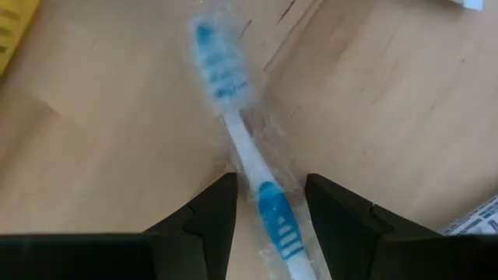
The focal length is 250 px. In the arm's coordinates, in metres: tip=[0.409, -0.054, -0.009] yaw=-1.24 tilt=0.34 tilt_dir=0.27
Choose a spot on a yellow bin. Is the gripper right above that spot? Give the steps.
Yellow bin: pixel (16, 16)
Spot straight below the gripper: (274, 186)
Error right in the image ≈ -0.099 m
Error up in the image ≈ 0.068 m
Image right, in the arm's axes = (cos(yaw), sin(yaw)) = (cos(-1.24), sin(-1.24)) = (0.325, -0.946)
Image up, in the arm's axes = (-sin(yaw), cos(yaw)) = (0.946, 0.325)
Move = error right × image right + error up × image up = -0.099 × (0.325, -0.946) + 0.068 × (0.946, 0.325) = (0.032, 0.116) m
New position = tip + move = (0.409, -0.054) + (0.032, 0.116) = (0.441, 0.062) m
Distance to move = √(0.032² + 0.116²) = 0.120 m
Lined up (within 0.02 m)? 0.120 ≥ 0.02, so no
